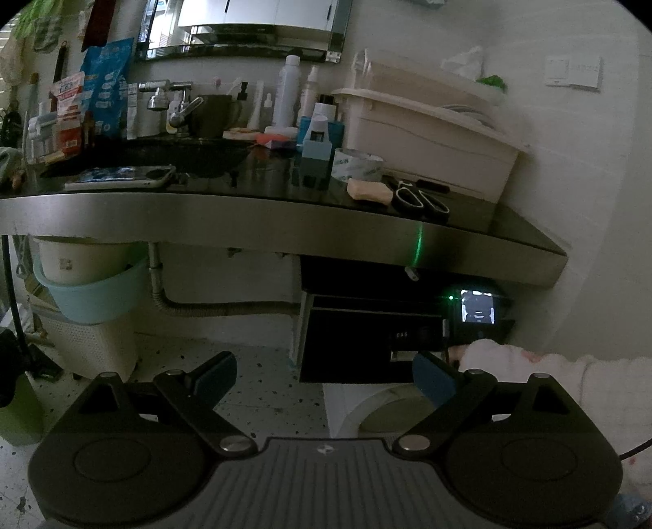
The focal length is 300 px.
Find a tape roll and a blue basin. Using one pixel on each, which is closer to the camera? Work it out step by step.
Tape roll: pixel (358, 165), depth: about 43.4 cm
Blue basin: pixel (89, 289), depth: about 52.9 cm
Compare the depths: 43.4 < 52.9
Answer: tape roll
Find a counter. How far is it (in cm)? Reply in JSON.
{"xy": [244, 215], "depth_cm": 34.9}
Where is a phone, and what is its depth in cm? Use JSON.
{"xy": [118, 177], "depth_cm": 32.1}
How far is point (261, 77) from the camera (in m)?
0.66
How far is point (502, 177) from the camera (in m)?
0.56
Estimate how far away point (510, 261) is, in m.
0.42
